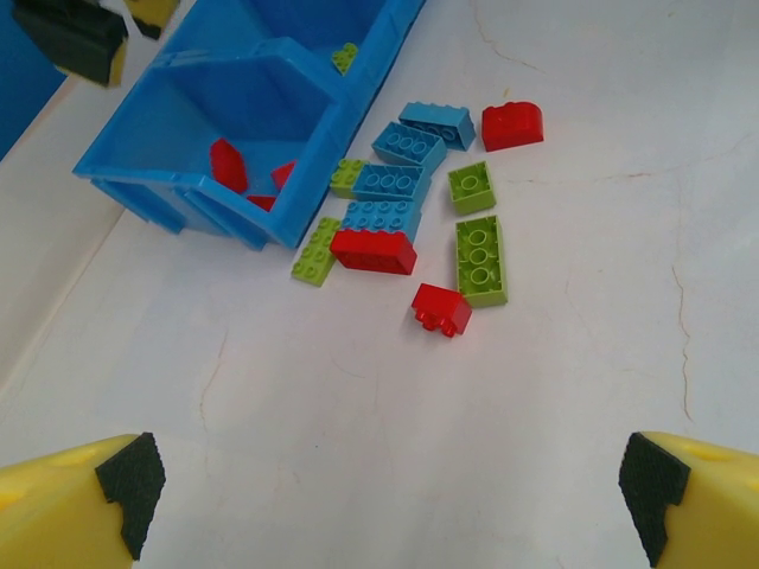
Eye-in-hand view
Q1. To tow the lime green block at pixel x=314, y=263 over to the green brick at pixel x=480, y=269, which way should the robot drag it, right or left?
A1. right

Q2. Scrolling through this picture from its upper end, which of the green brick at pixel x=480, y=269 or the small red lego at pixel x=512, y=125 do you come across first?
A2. the small red lego

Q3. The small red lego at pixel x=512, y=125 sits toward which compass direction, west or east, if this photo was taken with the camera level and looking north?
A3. east

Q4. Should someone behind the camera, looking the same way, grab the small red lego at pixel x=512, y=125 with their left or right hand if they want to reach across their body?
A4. left

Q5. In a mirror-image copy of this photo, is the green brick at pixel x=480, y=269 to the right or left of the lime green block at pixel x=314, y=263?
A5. left

